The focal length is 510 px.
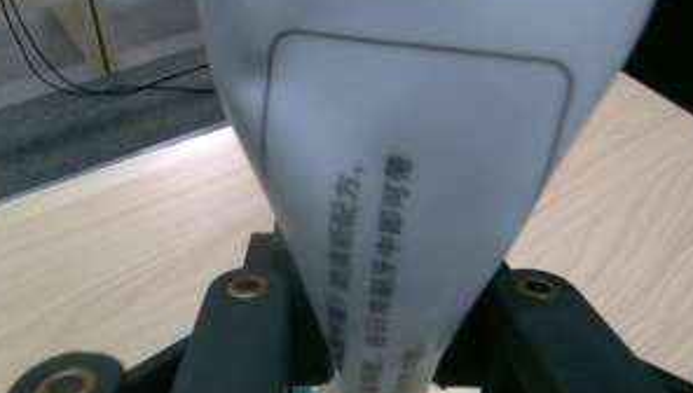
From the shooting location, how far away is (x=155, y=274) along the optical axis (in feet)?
1.040

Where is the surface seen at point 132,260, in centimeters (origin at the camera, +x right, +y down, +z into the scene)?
(-13.8, 4.1, 32.1)

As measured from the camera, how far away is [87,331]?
0.287 m

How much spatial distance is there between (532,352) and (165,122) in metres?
1.340

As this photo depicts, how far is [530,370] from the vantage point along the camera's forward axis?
0.065 meters

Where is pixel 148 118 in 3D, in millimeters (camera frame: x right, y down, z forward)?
(-519, -206, 1294)

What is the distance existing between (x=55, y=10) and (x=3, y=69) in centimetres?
26.6

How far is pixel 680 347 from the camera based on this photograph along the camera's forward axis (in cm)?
34.3

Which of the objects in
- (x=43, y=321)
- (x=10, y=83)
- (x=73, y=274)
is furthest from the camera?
(x=10, y=83)

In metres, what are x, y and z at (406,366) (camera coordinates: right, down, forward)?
(0.009, 0.025, 0.076)

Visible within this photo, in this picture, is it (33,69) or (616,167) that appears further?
(33,69)

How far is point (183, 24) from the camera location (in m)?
1.613

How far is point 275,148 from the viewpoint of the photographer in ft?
0.191

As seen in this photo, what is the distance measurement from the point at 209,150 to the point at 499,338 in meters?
0.349

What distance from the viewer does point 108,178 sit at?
1.182 ft

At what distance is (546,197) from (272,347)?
392 millimetres

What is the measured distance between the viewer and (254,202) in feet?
1.204

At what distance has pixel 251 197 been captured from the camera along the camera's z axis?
369mm

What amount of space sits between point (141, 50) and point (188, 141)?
4.139 feet

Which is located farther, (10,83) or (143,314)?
(10,83)

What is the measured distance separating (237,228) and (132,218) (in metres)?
0.072

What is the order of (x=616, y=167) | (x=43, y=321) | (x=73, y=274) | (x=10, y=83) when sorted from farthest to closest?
(x=10, y=83)
(x=616, y=167)
(x=73, y=274)
(x=43, y=321)

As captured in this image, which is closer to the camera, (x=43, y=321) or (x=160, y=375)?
(x=160, y=375)
